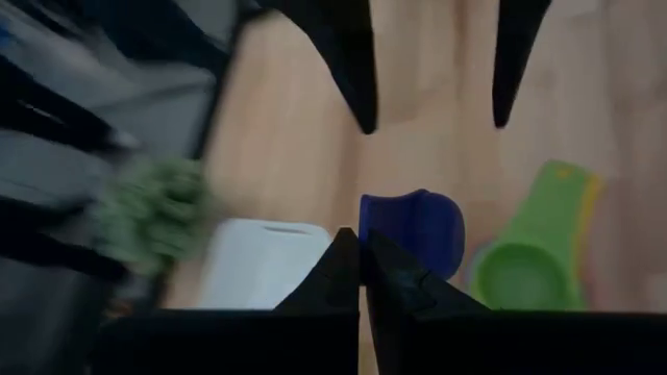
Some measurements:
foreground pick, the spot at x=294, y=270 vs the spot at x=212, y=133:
spot at x=294, y=270
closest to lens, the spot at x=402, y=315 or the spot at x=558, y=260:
spot at x=402, y=315
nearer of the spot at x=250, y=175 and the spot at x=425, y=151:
spot at x=425, y=151
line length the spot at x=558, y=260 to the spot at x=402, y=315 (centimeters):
21.7
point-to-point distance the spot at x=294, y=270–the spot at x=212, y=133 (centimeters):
30.1
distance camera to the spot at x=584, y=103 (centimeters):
32.8
